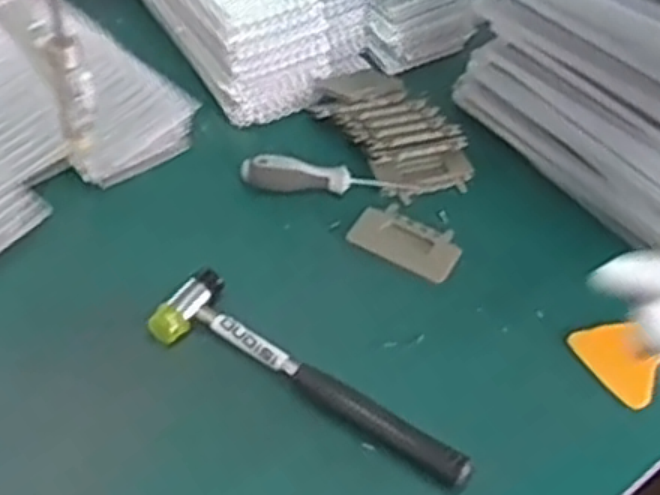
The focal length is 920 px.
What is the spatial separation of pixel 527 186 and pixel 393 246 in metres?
0.148

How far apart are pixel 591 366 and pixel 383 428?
167mm

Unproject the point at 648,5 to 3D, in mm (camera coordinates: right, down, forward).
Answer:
(203, -154, 578)

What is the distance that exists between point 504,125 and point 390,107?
9.9cm

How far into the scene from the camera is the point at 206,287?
2.217ft

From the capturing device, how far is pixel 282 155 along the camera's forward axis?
0.763 meters

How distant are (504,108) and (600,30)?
143 mm

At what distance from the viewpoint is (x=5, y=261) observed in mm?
694

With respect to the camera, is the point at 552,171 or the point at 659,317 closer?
the point at 659,317

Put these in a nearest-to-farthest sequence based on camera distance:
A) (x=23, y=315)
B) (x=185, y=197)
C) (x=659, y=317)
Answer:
1. (x=659, y=317)
2. (x=23, y=315)
3. (x=185, y=197)

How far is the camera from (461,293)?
0.700 metres

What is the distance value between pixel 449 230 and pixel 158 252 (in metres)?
0.234

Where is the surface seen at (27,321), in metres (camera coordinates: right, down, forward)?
(-0.220, 0.054, 0.677)

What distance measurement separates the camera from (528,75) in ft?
2.461

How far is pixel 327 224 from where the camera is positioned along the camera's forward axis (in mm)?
743

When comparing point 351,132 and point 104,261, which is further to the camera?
point 351,132

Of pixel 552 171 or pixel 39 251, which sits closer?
pixel 39 251

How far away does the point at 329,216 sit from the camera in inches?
29.51

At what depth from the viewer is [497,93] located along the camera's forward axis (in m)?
0.770

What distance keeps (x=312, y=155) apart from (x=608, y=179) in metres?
0.242

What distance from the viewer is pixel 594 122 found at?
28.14 inches

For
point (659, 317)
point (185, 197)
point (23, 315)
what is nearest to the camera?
point (659, 317)

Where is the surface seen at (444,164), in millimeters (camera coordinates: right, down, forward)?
(99, -72, 790)
